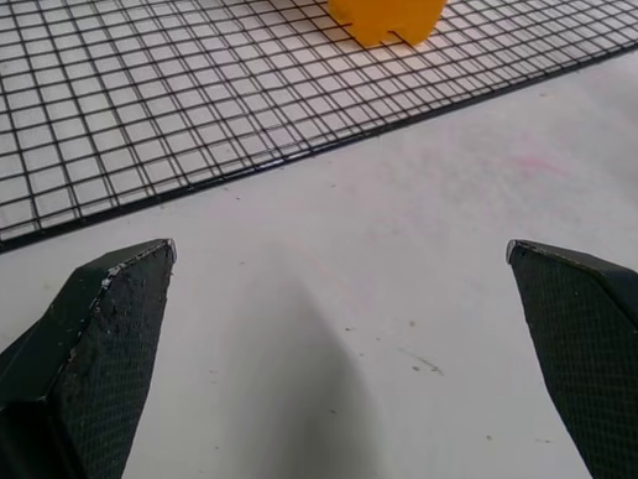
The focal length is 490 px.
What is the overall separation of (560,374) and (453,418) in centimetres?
6.0

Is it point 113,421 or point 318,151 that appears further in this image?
point 318,151

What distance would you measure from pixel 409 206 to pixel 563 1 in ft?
0.73

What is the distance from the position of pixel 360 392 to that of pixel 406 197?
81 mm

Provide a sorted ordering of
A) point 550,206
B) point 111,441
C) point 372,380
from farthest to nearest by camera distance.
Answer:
point 550,206
point 372,380
point 111,441

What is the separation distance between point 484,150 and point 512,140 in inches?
0.68

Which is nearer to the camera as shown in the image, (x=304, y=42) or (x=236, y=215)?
(x=236, y=215)

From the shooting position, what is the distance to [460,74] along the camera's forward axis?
25.1cm

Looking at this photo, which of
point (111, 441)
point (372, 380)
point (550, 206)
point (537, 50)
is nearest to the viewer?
point (111, 441)

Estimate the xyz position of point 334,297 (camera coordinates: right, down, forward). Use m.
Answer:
(0.005, 0.019, 0.161)

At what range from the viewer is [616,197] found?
206 millimetres

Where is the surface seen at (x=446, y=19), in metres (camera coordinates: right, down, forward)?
(0.076, -0.131, 0.286)

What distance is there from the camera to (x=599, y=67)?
0.27 m

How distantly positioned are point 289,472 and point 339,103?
158 mm

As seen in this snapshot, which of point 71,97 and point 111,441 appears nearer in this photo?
point 111,441

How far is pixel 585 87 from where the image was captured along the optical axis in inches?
10.00

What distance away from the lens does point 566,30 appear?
0.953 feet

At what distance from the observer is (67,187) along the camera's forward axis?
0.18 m

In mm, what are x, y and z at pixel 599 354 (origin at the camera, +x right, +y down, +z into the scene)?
(42, 17, 75)

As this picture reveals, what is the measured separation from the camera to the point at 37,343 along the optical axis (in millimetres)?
61

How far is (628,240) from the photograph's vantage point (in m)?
0.19

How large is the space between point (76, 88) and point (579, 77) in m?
0.25

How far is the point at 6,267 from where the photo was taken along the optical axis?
0.15 meters
